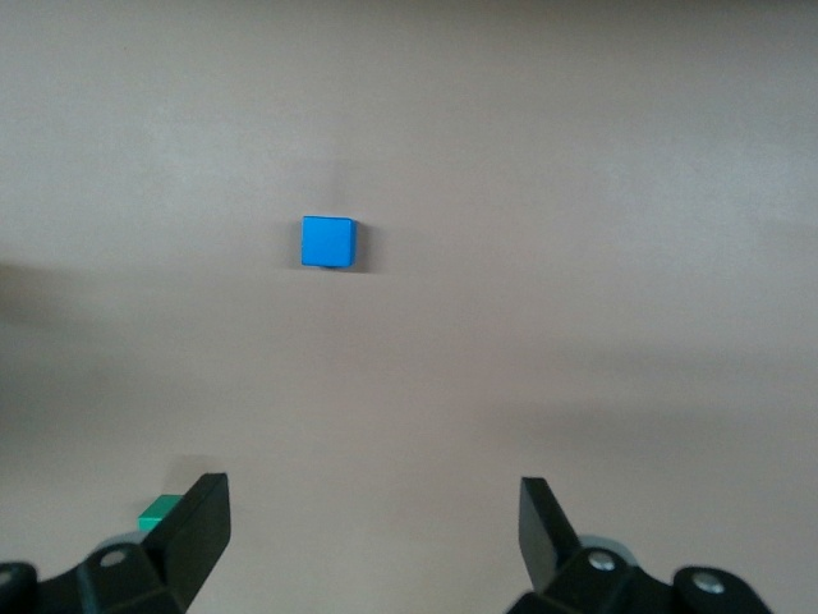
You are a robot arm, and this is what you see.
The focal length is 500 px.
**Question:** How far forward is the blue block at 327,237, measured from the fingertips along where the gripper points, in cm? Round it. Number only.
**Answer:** 34

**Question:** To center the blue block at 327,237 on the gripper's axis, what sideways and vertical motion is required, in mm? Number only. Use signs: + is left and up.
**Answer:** (+69, +92)

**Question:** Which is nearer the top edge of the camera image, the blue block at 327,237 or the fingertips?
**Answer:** the blue block at 327,237

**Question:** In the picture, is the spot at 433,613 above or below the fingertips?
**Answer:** below

